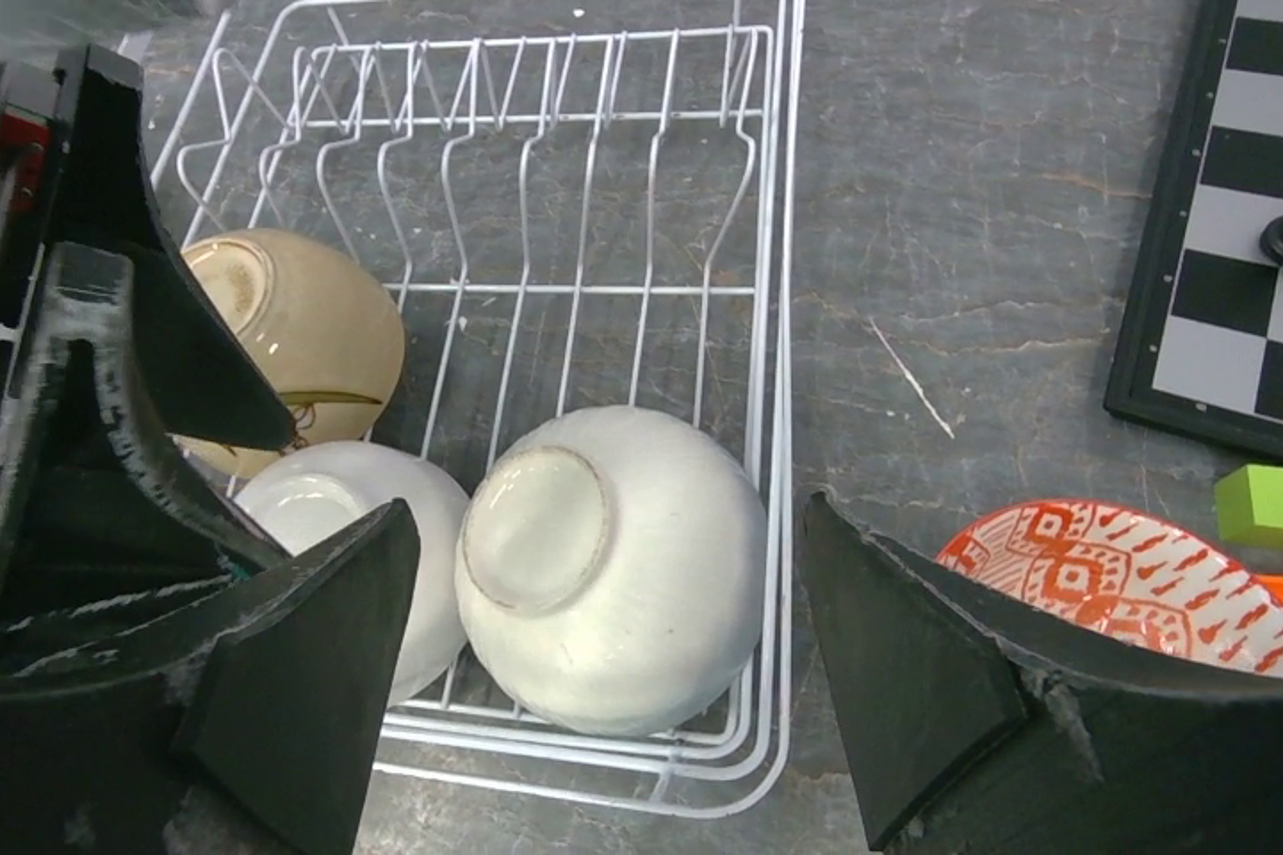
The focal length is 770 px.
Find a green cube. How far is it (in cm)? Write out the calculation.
Pixel: (1267, 497)
Endpoints: (1274, 467), (1274, 547)
Span in pixels = 547 - 467 = 80 px
Physical span ≈ 3.0 cm
Distance = focal length * physical span / span in pixels = 770 * 3.0 / 80 = 28.9 cm
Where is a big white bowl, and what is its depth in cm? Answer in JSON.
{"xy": [612, 544], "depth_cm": 23.0}
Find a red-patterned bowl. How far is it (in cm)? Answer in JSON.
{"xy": [1089, 560], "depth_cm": 26.5}
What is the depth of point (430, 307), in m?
0.41
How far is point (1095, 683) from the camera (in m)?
0.06
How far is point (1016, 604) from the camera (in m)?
0.09
